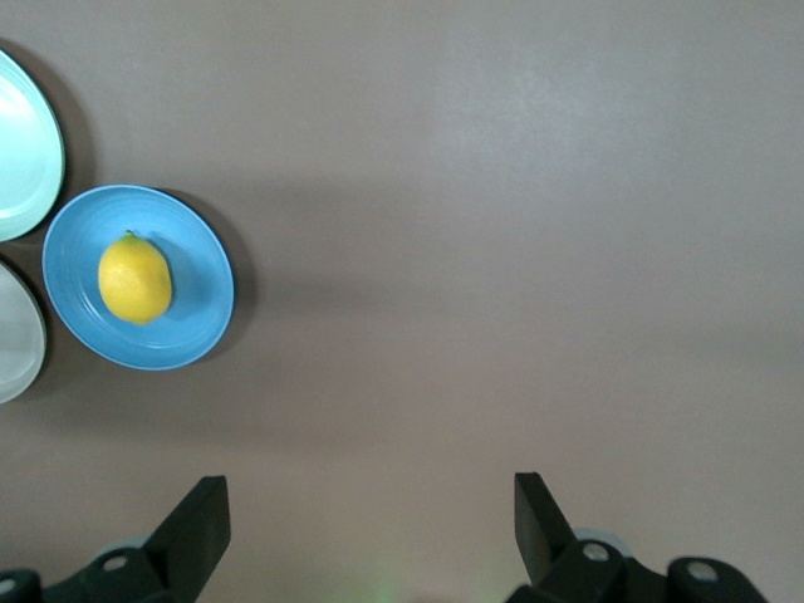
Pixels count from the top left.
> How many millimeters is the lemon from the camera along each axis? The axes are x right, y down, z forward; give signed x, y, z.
(-256, -21, 455)
